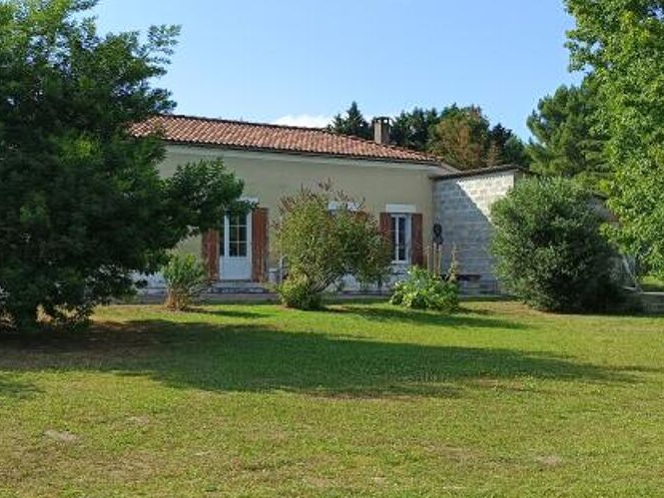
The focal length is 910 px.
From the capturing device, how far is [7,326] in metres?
14.2

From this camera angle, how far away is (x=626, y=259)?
22.6m

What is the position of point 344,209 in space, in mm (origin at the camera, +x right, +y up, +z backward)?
(264, 850, -19475)

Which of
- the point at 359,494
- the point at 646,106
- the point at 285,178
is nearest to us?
the point at 359,494

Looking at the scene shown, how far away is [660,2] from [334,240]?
24.6 feet

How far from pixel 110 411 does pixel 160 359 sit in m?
3.62

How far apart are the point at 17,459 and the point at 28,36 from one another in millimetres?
8555

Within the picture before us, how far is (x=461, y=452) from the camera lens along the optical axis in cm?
661

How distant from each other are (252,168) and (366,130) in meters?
34.1

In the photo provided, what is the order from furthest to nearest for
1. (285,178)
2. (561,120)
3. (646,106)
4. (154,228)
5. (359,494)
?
1. (561,120)
2. (285,178)
3. (646,106)
4. (154,228)
5. (359,494)

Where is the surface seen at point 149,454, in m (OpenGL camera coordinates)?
(-1.26, -1.42, -6.23)

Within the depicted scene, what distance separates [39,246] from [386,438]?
6.93 m

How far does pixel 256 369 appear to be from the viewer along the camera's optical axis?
10624 mm

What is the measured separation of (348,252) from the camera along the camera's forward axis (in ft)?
62.6

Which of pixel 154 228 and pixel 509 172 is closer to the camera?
pixel 154 228

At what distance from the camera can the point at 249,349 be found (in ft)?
41.0

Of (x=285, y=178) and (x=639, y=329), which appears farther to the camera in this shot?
(x=285, y=178)

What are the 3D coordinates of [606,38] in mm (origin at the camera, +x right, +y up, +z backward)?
(4976, 3833, -16931)

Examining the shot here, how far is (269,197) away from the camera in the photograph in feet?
81.7

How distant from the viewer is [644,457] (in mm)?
6590

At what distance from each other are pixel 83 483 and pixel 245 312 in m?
12.6

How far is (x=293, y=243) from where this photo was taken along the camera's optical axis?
19.1m

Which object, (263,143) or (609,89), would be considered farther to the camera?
(263,143)
